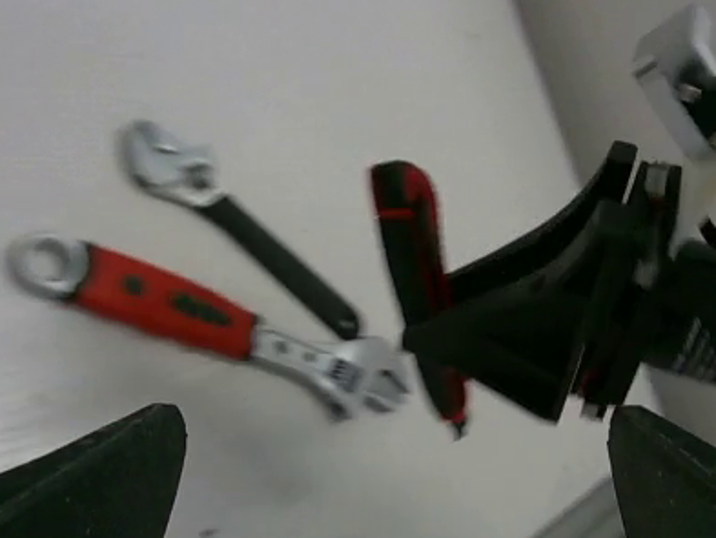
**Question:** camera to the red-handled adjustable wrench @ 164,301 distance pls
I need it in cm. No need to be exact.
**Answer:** 39 cm

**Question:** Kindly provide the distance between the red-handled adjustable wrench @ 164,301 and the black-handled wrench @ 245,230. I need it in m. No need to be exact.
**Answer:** 0.08 m

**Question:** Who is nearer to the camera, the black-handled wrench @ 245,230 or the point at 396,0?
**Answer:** the black-handled wrench @ 245,230

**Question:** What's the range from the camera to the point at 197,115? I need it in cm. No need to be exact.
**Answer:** 47 cm

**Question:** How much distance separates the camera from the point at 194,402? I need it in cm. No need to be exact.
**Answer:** 40 cm

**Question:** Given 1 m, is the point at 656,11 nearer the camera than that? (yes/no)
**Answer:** yes

